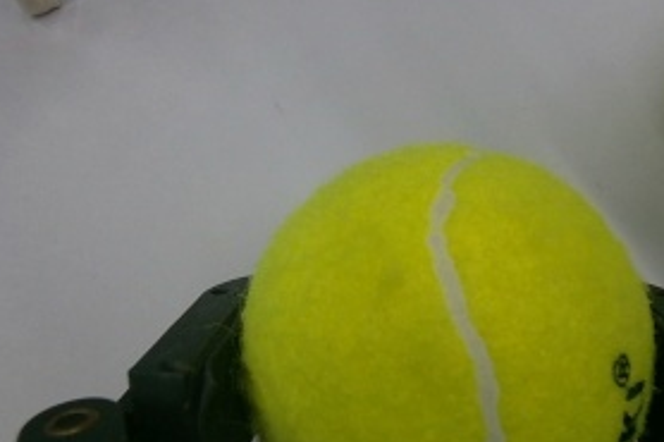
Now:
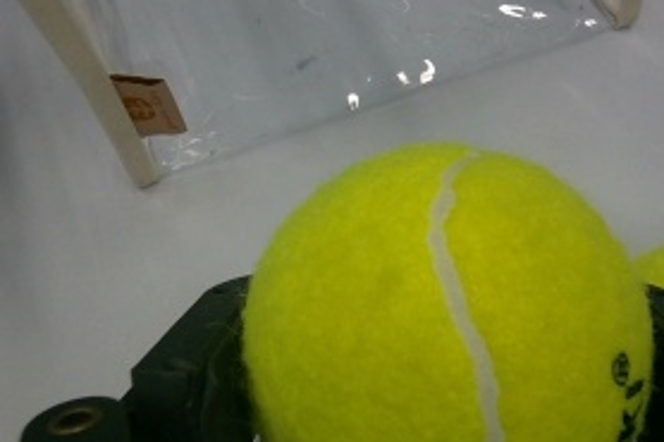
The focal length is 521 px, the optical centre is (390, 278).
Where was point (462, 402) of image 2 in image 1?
moved
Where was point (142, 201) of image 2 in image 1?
[40, 36]
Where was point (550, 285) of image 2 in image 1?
moved
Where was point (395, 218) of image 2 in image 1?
moved
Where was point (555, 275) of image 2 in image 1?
moved
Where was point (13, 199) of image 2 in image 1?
out of view
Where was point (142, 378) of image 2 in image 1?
on the gripper
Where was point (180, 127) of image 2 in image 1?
out of view
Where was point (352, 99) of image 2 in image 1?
out of view
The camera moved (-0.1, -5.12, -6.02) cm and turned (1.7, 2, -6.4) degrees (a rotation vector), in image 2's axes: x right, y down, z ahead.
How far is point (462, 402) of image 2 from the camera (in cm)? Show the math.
In image 1: it moved, so can't triangulate
Depth ≈ 6.2 cm
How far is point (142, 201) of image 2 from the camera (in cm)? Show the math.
In image 1: (40, 36)
Lens distortion: small
Corrected for the turn = (40, 36) rotated by (-1.7, -2, 6.4) degrees = (47, 11)
Disparity in y = 11 − 201 = -190 px
Pixels from centre = 11 − 278 = -267 px
Depth = (focal length × move down − pixels from centre × move ahead) ÷ disparity = (521 × (-5.12) − (-267) × (-6.02)) ÷ (-190) = (-2667.52 − 1607.34) ÷ (-190) = -4274.86 ÷ (-190) = 22.5 cm
